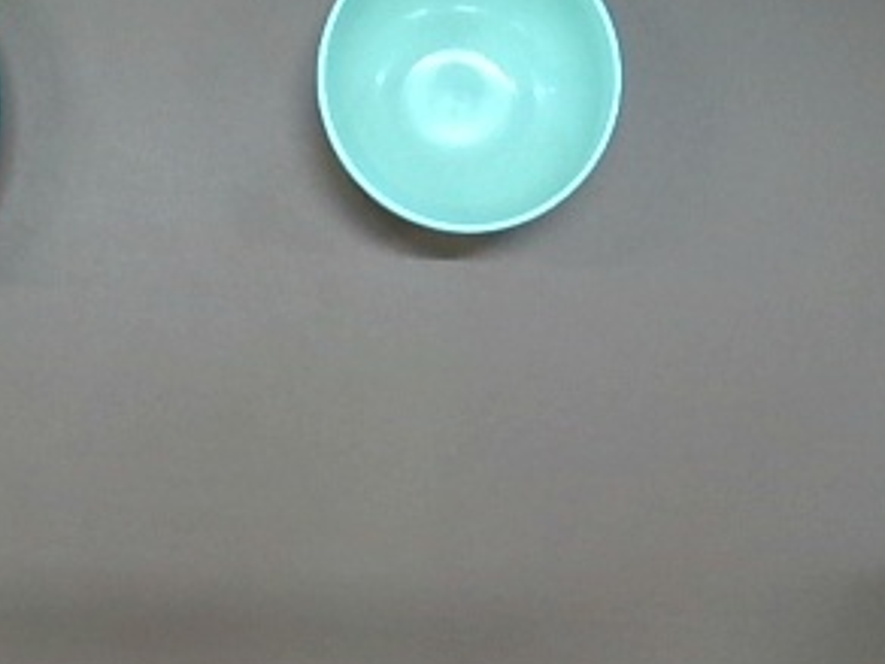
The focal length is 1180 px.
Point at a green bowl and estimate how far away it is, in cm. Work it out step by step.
Position in the image: (468, 62)
Edge pixels: (319, 77), (619, 77)
Apparent size = 619 - 319 = 300 px
Physical size: about 13.5 cm
Distance from the camera = focal length * physical size / apparent size = 1180 * 13.5 / 300 = 53.1 cm
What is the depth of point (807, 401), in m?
0.595
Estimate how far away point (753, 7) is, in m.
0.575
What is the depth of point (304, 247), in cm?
57.2
